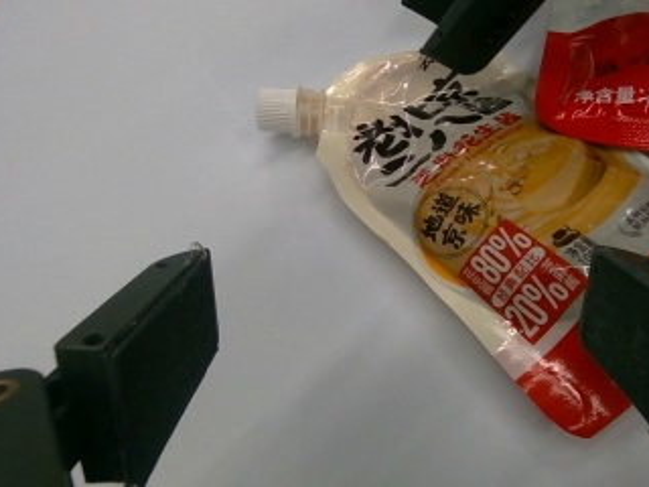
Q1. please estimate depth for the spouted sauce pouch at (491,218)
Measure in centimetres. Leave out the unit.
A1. 12.9

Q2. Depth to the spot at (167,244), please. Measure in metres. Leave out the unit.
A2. 0.180

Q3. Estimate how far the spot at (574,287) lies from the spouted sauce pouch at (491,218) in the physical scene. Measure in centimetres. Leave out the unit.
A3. 3.1

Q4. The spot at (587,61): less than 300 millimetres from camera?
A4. Yes.

